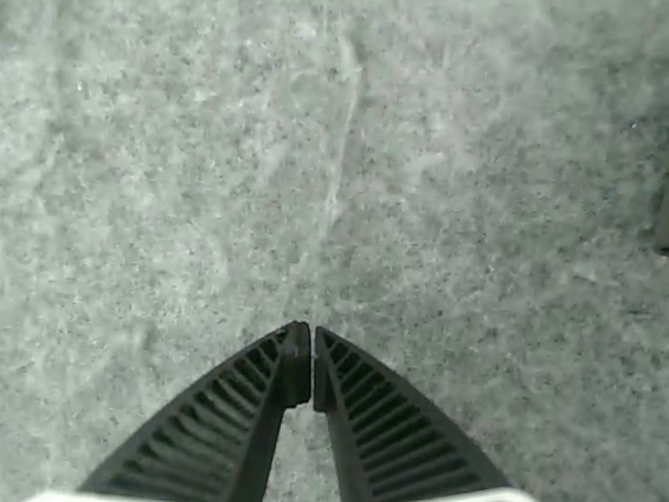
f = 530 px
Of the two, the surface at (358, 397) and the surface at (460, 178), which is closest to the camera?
the surface at (358, 397)

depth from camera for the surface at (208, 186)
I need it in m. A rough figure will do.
approximately 0.15 m

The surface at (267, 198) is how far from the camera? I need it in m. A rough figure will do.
approximately 0.14 m

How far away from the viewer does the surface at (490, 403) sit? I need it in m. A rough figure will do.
approximately 0.13 m

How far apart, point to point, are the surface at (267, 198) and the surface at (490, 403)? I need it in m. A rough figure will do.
approximately 0.08 m

